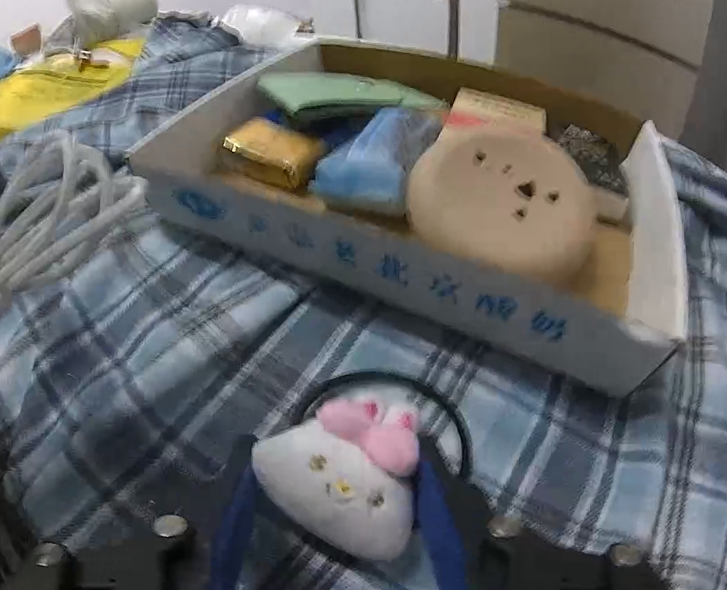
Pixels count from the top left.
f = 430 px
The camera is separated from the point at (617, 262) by 7.1 inches.
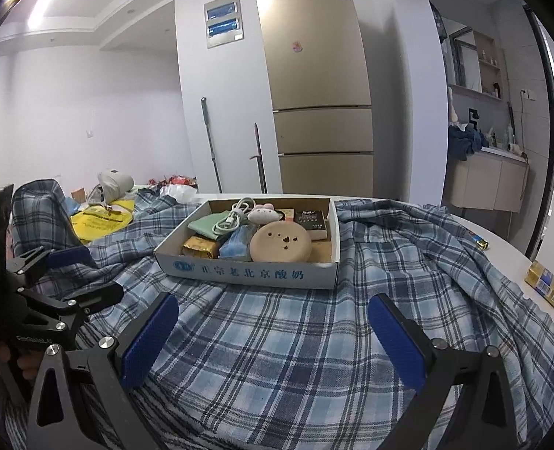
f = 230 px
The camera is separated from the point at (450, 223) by 10.3 inches.
